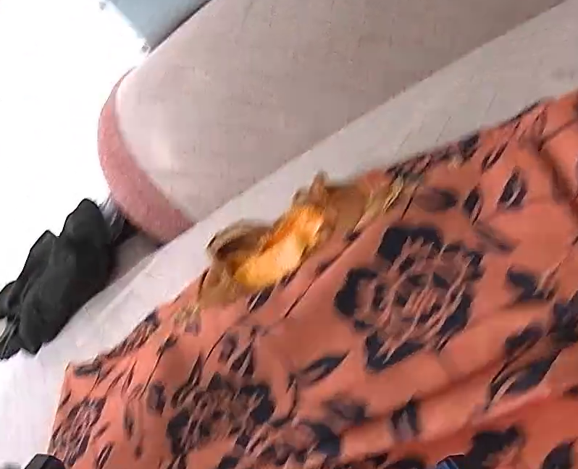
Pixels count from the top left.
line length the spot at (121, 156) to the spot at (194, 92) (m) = 0.141
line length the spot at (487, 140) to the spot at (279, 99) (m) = 0.288
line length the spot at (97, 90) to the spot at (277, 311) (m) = 0.724
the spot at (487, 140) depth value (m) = 0.267
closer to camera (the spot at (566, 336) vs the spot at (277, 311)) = spot at (566, 336)
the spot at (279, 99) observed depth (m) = 0.502
